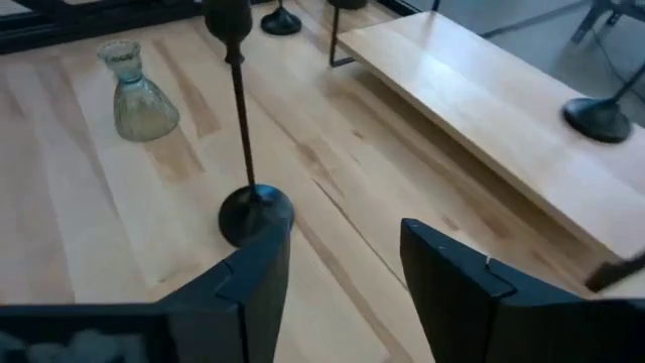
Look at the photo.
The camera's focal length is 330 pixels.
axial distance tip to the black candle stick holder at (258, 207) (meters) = 0.172
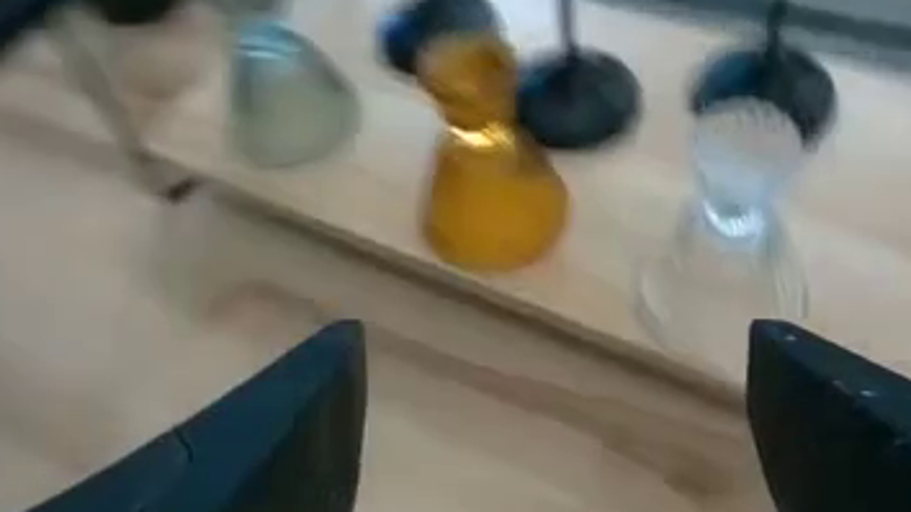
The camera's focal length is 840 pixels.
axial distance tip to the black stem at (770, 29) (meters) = 0.316
